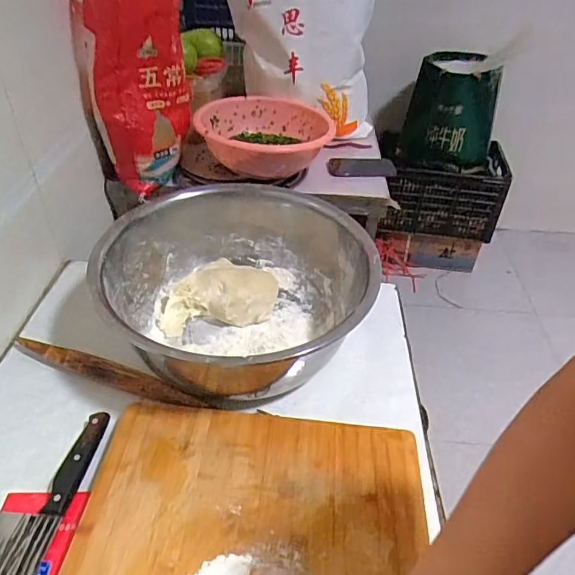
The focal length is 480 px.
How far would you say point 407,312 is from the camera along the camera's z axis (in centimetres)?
183.6

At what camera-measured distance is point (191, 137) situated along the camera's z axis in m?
1.053

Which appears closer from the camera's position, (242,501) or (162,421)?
(242,501)

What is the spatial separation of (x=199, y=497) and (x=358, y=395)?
25.9cm

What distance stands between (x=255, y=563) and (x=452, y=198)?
1.677m

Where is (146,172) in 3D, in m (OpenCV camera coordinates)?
(-0.299, -0.243, 1.019)

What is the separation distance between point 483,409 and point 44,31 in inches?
58.68

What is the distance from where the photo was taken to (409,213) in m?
1.924

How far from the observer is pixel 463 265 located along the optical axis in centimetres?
211.2

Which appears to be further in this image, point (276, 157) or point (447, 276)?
point (447, 276)

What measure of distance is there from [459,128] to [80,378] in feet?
5.168

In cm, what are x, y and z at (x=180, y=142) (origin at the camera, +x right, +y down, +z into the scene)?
(-23.0, -31.3, 103.6)

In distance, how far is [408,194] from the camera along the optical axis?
6.201 feet

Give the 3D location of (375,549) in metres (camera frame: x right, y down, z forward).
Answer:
(0.091, 0.272, 0.501)

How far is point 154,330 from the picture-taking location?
0.758 metres

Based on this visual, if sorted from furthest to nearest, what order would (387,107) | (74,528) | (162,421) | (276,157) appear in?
(387,107)
(276,157)
(162,421)
(74,528)

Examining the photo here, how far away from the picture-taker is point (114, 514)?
1.679 ft

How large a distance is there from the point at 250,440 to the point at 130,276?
0.325m

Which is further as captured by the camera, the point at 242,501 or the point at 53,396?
the point at 53,396

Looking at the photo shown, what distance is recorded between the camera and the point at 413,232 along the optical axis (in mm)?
1995

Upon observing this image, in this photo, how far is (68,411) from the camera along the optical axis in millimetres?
631

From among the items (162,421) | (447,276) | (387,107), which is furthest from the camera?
(447,276)

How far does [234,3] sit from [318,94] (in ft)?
1.060
